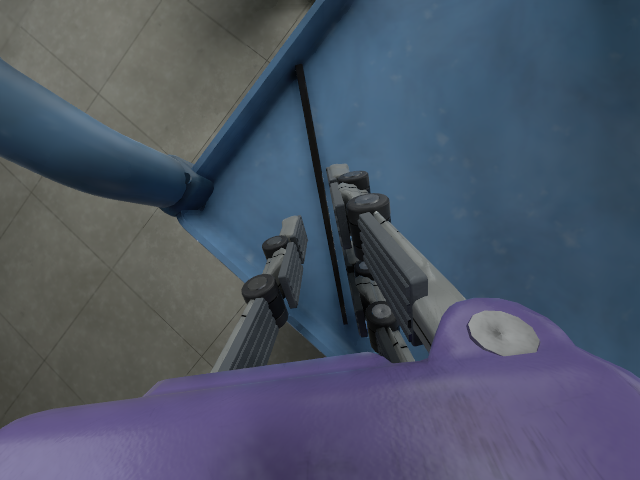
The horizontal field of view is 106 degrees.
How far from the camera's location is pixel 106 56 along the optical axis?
3.828ft

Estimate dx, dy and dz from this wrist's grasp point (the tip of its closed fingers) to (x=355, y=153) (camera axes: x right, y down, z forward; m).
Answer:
(0.032, -0.078, 0.072)

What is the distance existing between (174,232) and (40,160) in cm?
112.1

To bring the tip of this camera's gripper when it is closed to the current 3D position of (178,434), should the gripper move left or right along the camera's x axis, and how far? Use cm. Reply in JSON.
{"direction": "left", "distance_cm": 1.7}

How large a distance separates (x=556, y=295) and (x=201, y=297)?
1.188 meters

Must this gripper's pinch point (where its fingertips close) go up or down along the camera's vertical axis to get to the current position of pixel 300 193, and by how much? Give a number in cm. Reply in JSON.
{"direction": "up", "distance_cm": 4.3}

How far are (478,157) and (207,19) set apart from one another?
4.750 feet

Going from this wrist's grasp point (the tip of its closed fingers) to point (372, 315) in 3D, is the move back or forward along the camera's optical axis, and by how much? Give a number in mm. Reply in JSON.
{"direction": "back", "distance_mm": 39}

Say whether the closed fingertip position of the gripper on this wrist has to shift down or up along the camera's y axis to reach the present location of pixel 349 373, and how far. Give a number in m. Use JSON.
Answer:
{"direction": "down", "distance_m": 0.019}

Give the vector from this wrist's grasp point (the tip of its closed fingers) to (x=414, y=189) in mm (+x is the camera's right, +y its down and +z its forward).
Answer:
(83, -44, 65)

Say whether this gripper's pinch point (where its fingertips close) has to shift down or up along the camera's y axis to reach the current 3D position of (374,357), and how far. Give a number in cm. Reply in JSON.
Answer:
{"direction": "down", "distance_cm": 2.0}

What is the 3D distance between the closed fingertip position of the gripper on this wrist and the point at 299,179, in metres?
0.099

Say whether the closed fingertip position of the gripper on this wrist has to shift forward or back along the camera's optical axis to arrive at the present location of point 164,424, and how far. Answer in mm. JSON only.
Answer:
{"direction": "back", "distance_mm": 118}

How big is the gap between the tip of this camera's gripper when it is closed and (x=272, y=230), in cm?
9.5

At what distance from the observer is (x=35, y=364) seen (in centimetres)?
122.3

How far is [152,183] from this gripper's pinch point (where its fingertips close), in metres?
0.132

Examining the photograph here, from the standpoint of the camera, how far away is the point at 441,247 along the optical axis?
0.209 meters

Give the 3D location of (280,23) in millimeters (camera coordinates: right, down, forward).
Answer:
(-173, -949, 1052)

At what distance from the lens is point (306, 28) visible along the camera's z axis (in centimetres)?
20.4

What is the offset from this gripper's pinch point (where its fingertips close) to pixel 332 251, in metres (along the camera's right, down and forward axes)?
(0.011, 0.011, 0.070)
